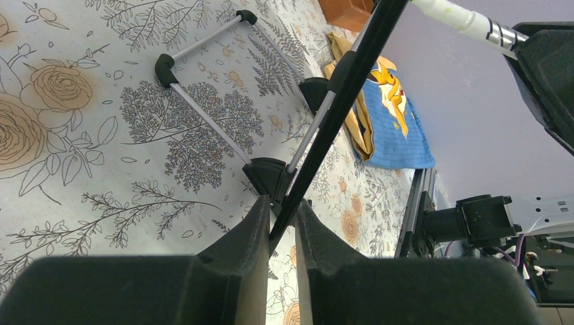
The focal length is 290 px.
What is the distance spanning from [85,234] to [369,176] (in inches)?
15.14

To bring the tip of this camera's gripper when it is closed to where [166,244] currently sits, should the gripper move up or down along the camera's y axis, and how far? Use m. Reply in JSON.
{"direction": "down", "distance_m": 0.030}

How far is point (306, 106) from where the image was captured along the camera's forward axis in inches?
14.26

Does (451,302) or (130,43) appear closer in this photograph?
(451,302)

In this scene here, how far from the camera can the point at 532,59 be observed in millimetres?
135

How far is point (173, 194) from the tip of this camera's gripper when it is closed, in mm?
84

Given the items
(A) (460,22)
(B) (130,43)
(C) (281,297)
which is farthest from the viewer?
(C) (281,297)

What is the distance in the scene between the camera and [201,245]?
0.20 metres

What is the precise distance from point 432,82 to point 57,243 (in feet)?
2.70

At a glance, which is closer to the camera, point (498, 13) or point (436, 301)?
point (436, 301)

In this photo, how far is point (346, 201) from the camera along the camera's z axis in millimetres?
372

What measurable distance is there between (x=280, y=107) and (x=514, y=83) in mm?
661

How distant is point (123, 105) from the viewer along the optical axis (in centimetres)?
18.2

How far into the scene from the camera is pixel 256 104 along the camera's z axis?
0.29 meters

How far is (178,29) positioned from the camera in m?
0.24

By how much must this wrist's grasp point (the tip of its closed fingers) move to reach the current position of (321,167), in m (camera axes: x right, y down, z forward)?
(0.042, -0.017, 0.201)

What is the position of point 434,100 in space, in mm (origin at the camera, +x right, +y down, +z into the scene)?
(389, -173, 768)

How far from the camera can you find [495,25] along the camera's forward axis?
13.3cm

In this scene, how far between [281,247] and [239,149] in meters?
0.09

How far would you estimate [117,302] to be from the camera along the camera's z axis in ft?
0.10

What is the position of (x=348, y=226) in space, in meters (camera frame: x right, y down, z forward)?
(0.074, 0.075, 0.358)

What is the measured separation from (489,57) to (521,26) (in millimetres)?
670

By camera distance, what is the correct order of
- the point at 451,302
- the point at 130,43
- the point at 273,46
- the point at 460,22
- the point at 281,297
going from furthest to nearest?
the point at 273,46 → the point at 281,297 → the point at 130,43 → the point at 460,22 → the point at 451,302

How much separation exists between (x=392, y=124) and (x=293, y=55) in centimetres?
31.9

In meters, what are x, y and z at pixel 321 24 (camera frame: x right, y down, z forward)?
(0.054, -0.234, 0.481)

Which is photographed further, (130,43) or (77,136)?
(130,43)

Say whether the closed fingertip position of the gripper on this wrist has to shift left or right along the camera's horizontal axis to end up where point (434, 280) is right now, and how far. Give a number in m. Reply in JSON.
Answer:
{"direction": "right", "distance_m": 0.019}
